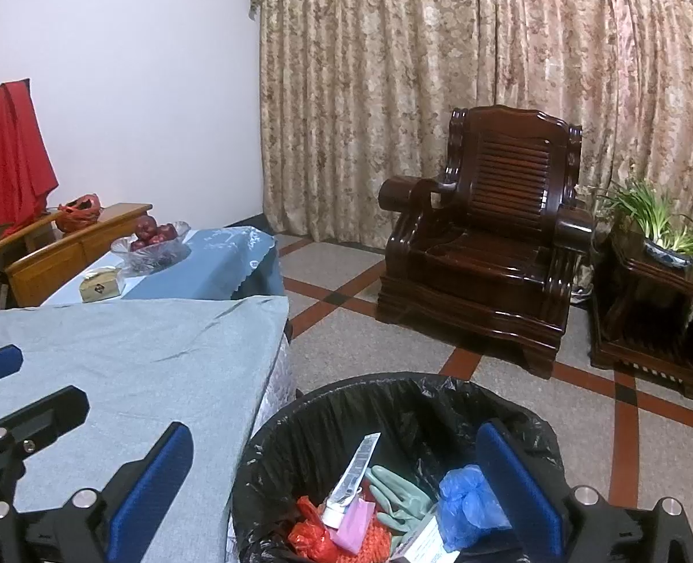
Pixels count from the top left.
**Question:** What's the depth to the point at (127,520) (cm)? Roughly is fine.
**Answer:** 6cm

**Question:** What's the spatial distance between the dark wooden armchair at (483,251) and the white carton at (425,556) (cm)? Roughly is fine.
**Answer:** 130cm

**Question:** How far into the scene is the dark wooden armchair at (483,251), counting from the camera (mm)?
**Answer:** 1408mm

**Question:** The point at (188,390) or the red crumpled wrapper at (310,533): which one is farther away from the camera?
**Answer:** The point at (188,390)

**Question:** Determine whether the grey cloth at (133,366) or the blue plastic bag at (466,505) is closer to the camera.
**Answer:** The blue plastic bag

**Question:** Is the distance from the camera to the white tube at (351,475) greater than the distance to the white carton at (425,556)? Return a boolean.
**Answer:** True

